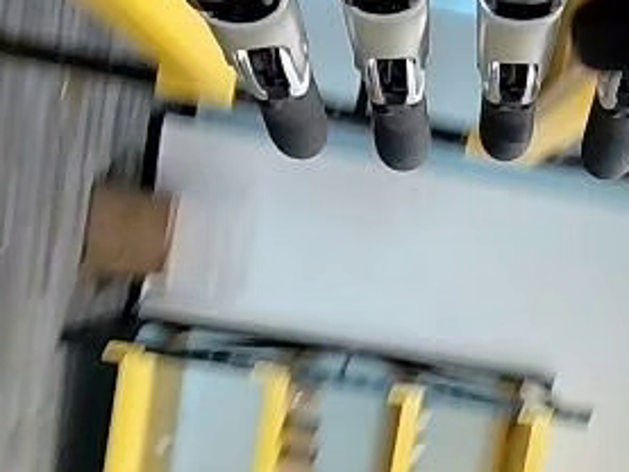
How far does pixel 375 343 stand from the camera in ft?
5.946

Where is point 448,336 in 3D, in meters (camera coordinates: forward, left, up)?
(1.803, -0.347, -0.261)

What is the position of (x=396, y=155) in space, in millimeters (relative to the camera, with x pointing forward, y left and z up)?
(202, -23, 22)

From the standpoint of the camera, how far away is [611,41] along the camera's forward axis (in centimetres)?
6.2

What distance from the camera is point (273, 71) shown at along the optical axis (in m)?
0.152

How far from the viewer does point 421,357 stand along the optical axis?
5.907 feet

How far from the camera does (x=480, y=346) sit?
179.5cm

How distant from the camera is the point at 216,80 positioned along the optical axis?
763mm

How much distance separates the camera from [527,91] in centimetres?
16.4

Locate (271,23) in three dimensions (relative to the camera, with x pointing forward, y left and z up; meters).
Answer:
(0.135, 0.007, 0.037)

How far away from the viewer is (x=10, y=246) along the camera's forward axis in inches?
53.72

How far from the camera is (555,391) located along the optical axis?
1.766 m
